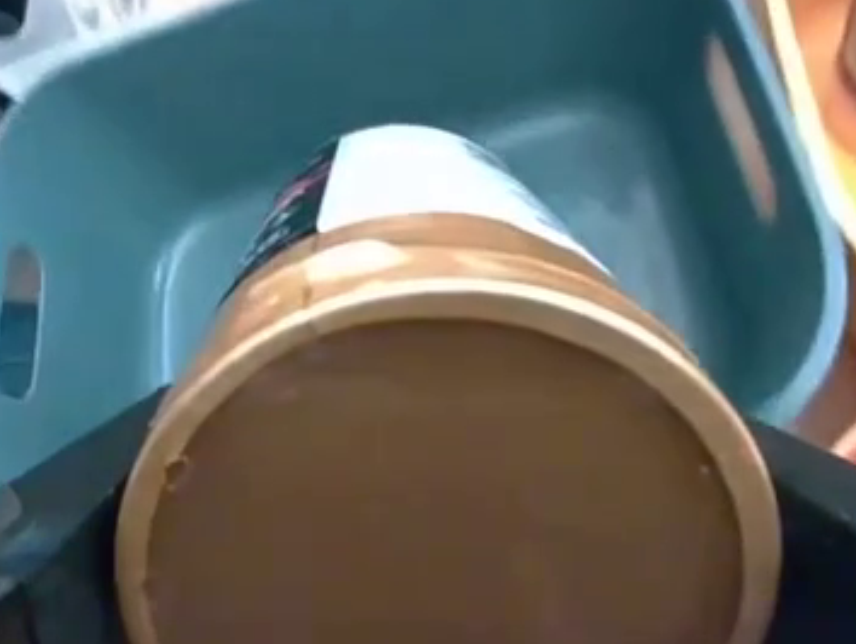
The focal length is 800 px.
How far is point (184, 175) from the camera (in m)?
0.277
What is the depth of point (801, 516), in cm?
7.3
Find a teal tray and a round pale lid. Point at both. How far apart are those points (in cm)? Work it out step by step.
Teal tray: pixel (535, 27), depth ~ 23.6 cm
Round pale lid: pixel (450, 531), depth ~ 7.3 cm
Gap in the image plane ~ 10.9 cm
Depth gap = 23.6 - 7.3 = 16.3 cm
Straight-line distance = sqrt(gap in the image plane**2 + depth gap**2) = sqrt(10.9**2 + 16.3**2) = 19.6 cm
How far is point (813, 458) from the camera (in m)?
0.079
